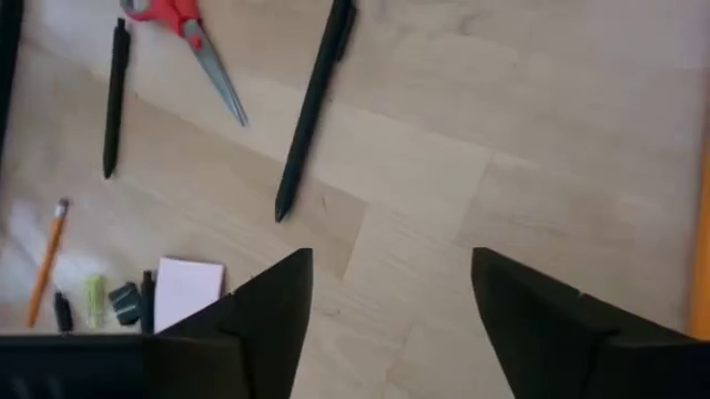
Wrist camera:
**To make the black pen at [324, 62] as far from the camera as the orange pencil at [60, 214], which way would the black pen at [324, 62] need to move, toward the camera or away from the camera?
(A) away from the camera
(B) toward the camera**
A

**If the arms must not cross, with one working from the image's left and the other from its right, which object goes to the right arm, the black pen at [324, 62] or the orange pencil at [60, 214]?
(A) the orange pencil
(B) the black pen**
B

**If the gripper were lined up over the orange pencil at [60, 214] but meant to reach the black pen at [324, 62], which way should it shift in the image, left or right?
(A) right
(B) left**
A

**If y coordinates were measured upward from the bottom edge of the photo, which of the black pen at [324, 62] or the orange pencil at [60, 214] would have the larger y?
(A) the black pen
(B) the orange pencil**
A

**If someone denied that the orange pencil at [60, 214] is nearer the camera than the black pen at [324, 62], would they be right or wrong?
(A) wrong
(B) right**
B

